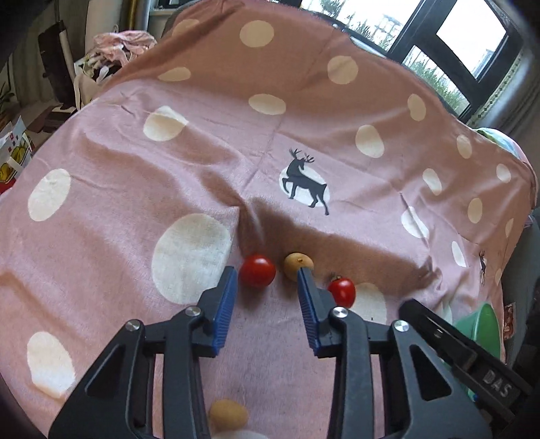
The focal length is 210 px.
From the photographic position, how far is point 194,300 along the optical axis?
4.75 inches

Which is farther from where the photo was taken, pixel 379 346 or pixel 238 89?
pixel 238 89

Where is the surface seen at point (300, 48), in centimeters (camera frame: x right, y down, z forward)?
(5.7, -33.2, 29.4)

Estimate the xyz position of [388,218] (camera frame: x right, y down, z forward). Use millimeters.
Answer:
(169, -3, 264)

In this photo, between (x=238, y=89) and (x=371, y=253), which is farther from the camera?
(x=238, y=89)

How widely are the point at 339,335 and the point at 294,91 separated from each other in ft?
1.303

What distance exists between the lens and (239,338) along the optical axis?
5.52 inches

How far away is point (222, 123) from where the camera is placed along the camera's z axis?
258 mm

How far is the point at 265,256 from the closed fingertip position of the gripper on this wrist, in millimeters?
46

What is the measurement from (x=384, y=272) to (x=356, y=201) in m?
0.104

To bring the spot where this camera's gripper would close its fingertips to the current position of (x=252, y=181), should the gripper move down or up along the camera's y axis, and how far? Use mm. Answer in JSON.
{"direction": "up", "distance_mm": 72}

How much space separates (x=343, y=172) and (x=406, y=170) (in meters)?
0.168

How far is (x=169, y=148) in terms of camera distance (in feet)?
0.670

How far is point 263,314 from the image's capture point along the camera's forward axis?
15.7 centimetres

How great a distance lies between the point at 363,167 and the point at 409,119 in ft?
0.665

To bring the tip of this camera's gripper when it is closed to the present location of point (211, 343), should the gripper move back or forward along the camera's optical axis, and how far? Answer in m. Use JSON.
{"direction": "back", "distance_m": 0.066}

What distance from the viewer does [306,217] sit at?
18.4cm

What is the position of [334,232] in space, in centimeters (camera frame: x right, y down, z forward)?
(5.9, 1.0, 18.5)

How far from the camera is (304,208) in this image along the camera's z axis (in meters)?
0.203

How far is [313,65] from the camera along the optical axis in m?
0.312

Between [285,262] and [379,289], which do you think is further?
[379,289]

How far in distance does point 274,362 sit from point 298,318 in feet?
0.142

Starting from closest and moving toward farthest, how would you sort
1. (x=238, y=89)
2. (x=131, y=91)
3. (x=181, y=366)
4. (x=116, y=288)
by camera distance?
(x=181, y=366) → (x=116, y=288) → (x=131, y=91) → (x=238, y=89)

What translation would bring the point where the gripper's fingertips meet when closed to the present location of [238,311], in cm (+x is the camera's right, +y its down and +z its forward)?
(-2.5, 3.7, 2.1)

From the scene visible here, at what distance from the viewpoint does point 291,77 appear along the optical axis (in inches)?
12.81

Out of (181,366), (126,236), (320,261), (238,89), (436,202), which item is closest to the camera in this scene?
(181,366)

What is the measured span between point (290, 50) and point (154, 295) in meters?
0.435
